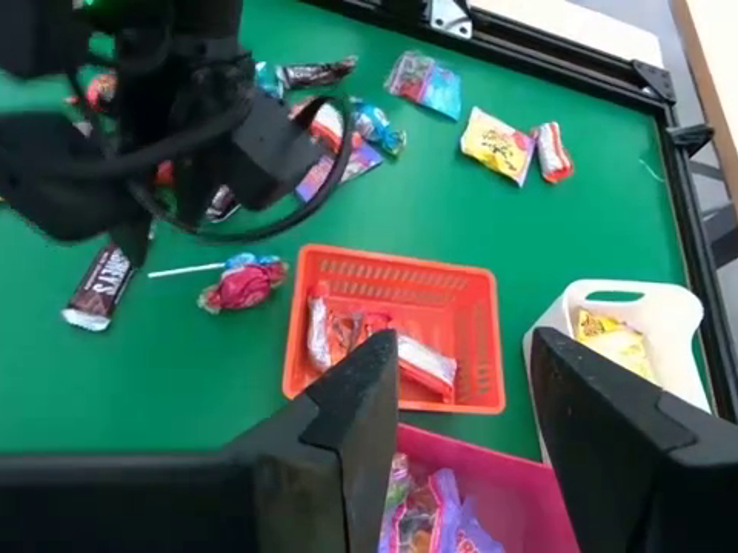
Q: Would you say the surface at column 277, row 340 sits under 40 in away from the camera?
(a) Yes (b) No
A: (a) Yes
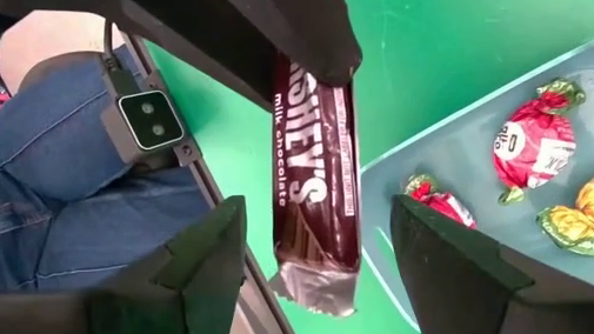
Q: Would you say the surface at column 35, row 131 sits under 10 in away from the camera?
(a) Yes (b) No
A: (b) No
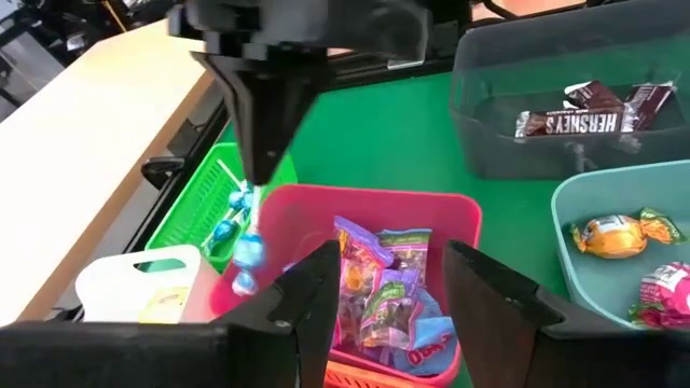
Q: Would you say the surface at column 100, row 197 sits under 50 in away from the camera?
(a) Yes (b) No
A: (a) Yes
